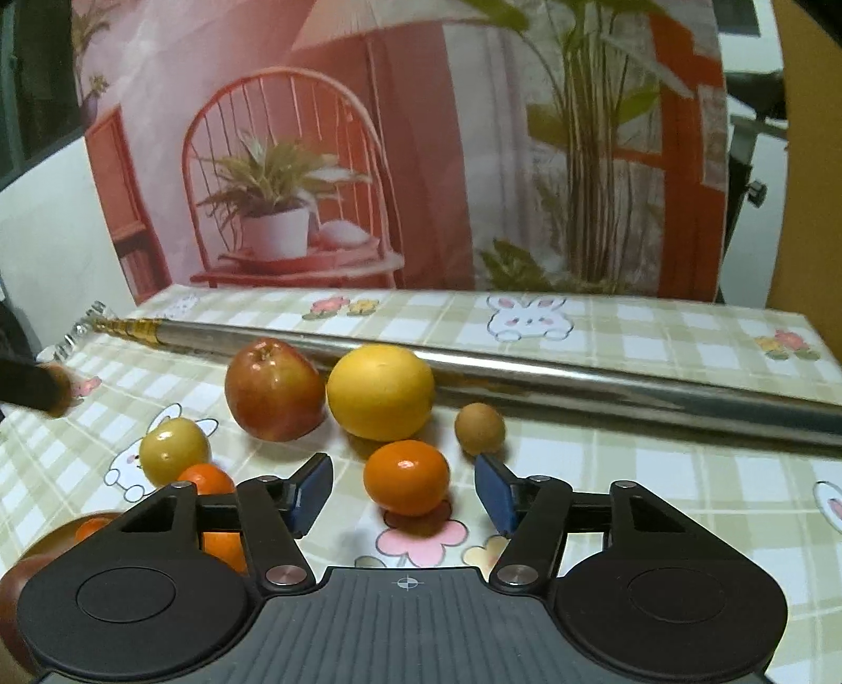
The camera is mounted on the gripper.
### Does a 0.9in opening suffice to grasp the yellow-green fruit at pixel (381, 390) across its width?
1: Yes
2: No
2

